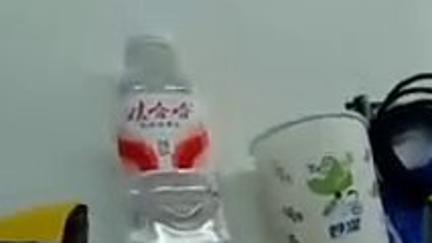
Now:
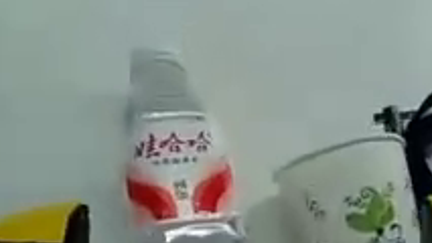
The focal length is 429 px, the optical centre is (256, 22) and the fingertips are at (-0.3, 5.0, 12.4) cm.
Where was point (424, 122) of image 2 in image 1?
[394, 113]
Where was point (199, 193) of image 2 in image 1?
[179, 151]
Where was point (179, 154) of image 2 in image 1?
[164, 120]
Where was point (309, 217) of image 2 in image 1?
[277, 183]
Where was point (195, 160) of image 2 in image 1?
[178, 125]
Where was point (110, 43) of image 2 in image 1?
[107, 33]
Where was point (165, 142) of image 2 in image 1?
[152, 110]
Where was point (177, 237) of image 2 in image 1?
[158, 193]
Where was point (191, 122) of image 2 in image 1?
[176, 94]
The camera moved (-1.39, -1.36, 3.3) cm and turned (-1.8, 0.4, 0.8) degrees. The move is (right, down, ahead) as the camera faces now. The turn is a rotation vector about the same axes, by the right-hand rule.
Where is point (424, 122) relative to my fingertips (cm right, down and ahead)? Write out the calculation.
In image 1: (394, 113)
Lens distortion: too large to triangulate
Estimated depth ≈ 26.5 cm
Right of the camera ≈ 11.2 cm
Down from the camera ≈ 6.7 cm
Offset = (right, down, depth) - fingertips = (11.2, 6.7, 26.5) - (-0.3, 5.0, 12.4) = (11.5, 1.7, 14.1) cm
Would closing now pinch that exact spot? no
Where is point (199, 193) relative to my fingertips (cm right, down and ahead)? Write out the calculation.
In image 1: (179, 151)
Lens distortion: too large to triangulate
Estimated depth ≈ 16.1 cm
Right of the camera ≈ -2.3 cm
Down from the camera ≈ 6.8 cm
Offset = (right, down, depth) - fingertips = (-2.3, 6.8, 16.1) - (-0.3, 5.0, 12.4) = (-2.0, 1.8, 3.7) cm
Would closing now pinch that exact spot? no
